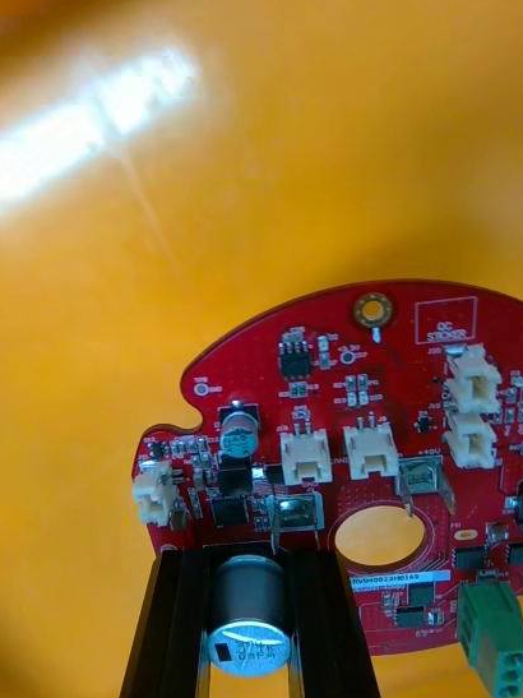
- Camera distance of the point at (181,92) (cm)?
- 12.2 cm.
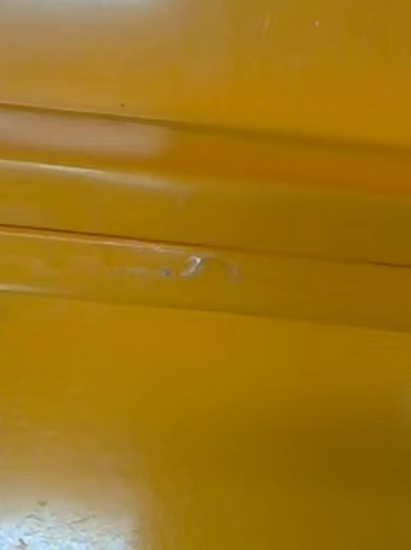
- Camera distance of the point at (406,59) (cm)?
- 20.1 cm.
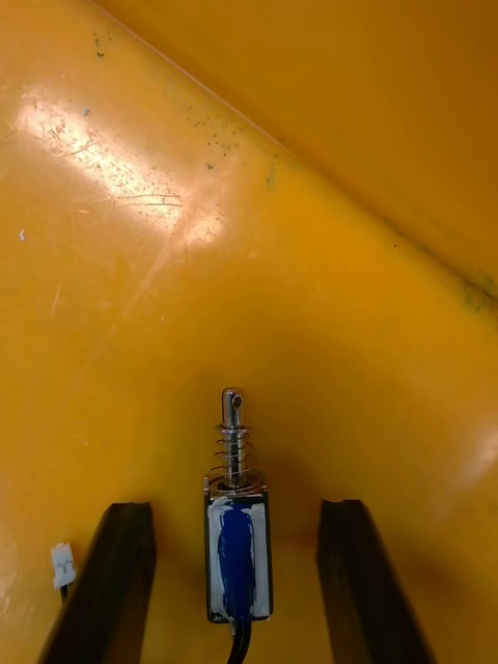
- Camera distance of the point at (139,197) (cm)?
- 10.3 cm.
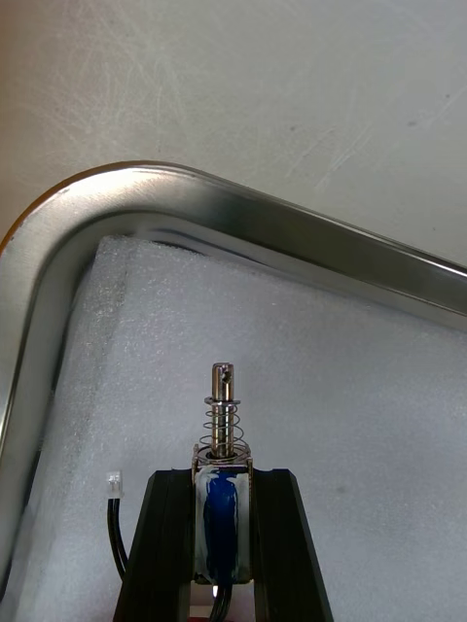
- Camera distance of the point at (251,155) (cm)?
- 11.7 cm.
